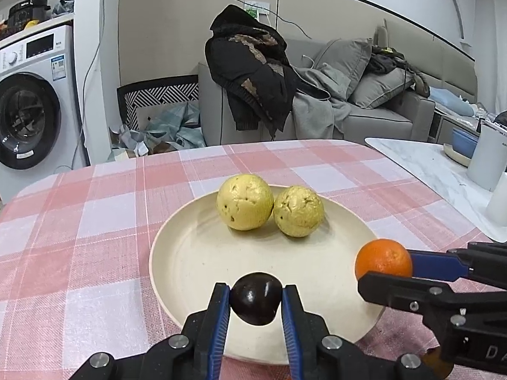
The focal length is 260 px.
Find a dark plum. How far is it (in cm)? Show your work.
Position in the image: (256, 294)
Endpoints: (245, 321), (264, 272)
Size in pixels = √((264 - 245)² + (321 - 272)²) = 53 px
True size ≈ 2.5 cm
Depth = focal length × true size / size in pixels = 260 × 2.5 / 53 = 12.3 cm
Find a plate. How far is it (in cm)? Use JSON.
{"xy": [194, 251], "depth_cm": 23.1}
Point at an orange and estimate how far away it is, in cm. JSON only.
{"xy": [382, 255], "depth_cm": 14.4}
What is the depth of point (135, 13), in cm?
113.1
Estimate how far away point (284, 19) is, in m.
1.469
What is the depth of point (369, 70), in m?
1.372
